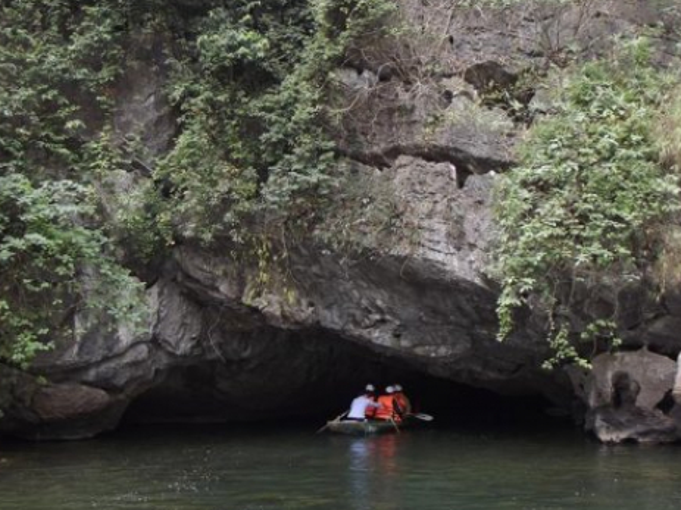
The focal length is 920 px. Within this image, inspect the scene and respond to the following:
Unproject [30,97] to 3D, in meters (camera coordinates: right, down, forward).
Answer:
(-4.81, -2.44, 14.09)

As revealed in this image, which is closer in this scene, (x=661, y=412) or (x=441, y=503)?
(x=441, y=503)

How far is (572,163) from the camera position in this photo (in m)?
12.4

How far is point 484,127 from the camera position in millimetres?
13744

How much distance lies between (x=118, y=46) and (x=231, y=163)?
287 cm

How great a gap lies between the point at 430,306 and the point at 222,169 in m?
3.86

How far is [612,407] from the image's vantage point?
45.0 feet

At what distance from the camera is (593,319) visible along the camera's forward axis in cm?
1341

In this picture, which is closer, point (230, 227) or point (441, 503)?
point (441, 503)

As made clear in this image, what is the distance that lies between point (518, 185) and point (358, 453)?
4.45 meters

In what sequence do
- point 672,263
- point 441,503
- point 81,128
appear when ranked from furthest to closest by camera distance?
point 81,128, point 672,263, point 441,503

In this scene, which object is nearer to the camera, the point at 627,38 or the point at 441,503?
the point at 441,503

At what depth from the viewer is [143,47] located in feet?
49.7

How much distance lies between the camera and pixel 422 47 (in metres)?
14.5

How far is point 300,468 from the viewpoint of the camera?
11820 mm

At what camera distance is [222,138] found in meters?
14.2

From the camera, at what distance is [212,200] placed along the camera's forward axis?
13.7 metres

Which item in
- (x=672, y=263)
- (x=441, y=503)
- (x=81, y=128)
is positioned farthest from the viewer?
(x=81, y=128)

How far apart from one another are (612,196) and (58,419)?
365 inches

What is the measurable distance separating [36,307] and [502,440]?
294 inches

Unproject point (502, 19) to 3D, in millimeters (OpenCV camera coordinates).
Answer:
(2596, -3779, 14655)

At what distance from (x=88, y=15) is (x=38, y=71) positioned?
133 centimetres

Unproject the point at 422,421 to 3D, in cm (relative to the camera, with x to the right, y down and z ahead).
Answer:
(158, 318, 1776)
